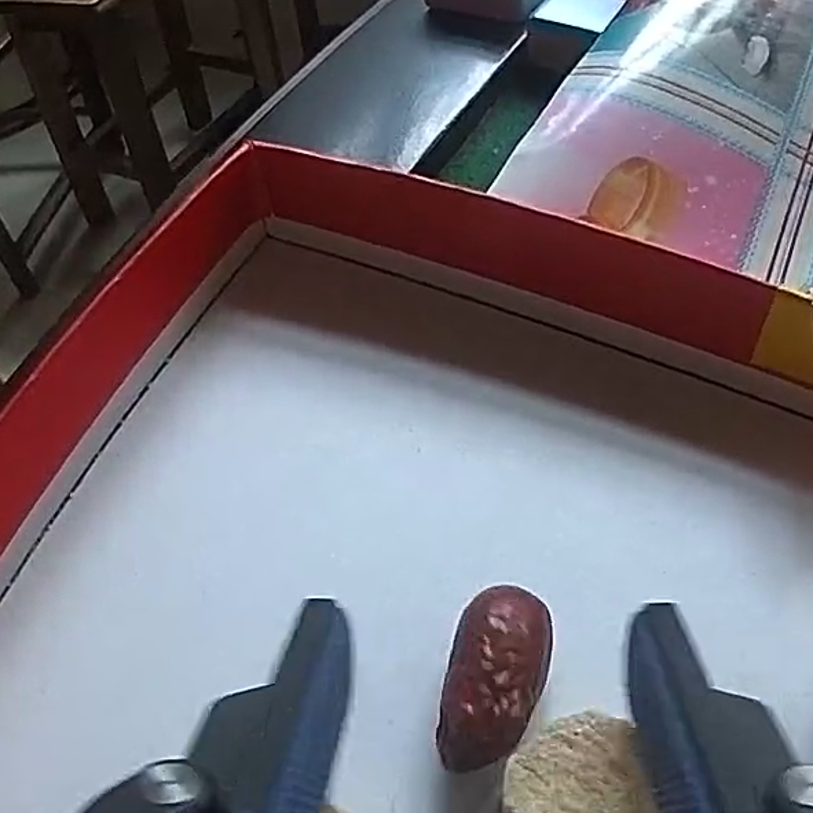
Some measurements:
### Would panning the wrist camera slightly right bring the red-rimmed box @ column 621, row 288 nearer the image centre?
yes

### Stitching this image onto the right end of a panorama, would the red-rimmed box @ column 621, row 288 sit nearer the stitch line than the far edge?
no

